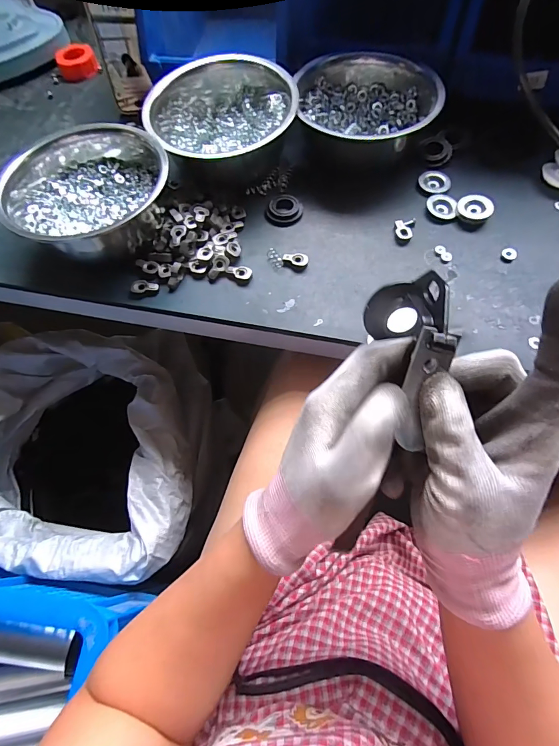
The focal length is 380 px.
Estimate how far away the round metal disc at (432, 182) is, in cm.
48.3
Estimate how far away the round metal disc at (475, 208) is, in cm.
45.4
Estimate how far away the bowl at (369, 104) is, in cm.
49.5
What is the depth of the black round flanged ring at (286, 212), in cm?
46.9
